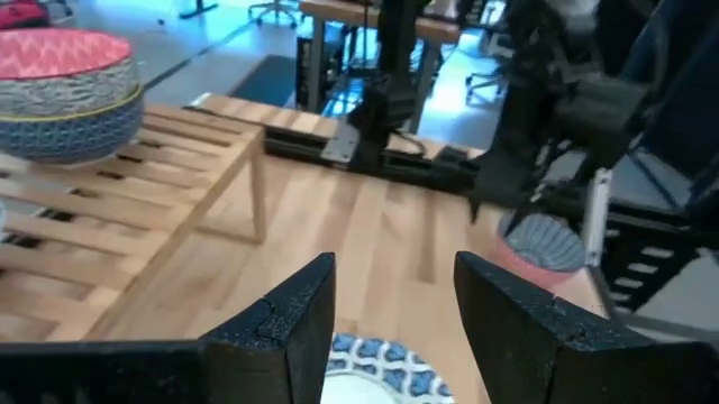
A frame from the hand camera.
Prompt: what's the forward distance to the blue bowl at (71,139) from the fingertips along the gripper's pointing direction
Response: 0.180 m

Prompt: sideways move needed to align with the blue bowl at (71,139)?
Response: left by 0.235 m

